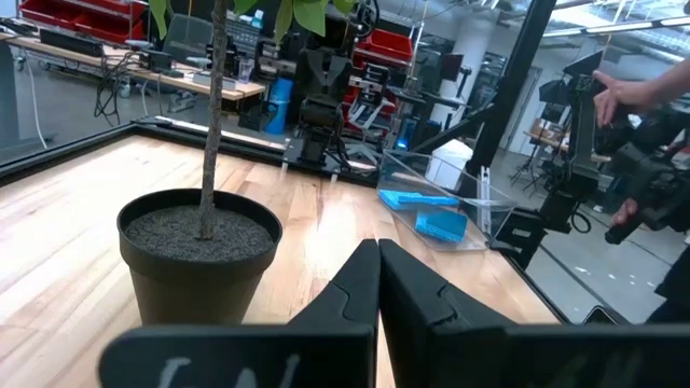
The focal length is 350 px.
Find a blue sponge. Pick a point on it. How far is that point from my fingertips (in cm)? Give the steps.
Where the fingertips would meet: pixel (380, 258), depth ≈ 11.0 cm
Blue sponge: pixel (439, 224), depth ≈ 60.5 cm
Ahead = object depth - fingertip depth = 60.5 - 11.0 = 49.5 cm
Right of the fingertips ≈ 14.9 cm
Down from the fingertips ≈ 2.8 cm
Total distance = √(ahead² + right² + down²) = √(49.5² + 14.9² + 2.8²) = 51.8 cm
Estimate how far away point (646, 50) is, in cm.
447.6
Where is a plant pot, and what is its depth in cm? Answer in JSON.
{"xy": [188, 291], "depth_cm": 23.5}
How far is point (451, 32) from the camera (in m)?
4.589
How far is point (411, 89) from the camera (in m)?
3.863
